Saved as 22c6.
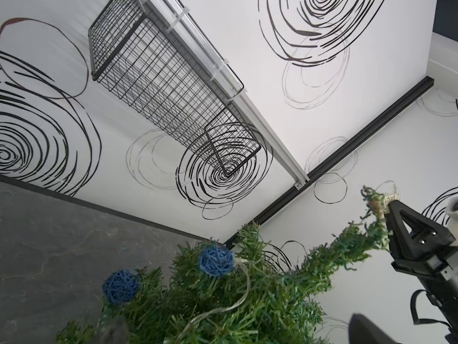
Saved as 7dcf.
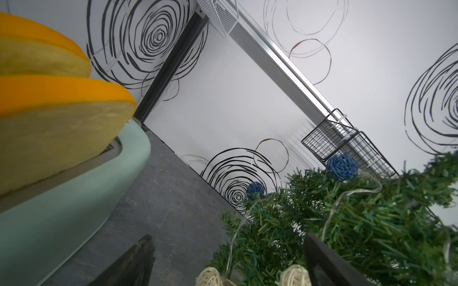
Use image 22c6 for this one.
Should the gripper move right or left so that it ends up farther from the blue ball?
right
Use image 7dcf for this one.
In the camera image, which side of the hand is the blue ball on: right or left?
right
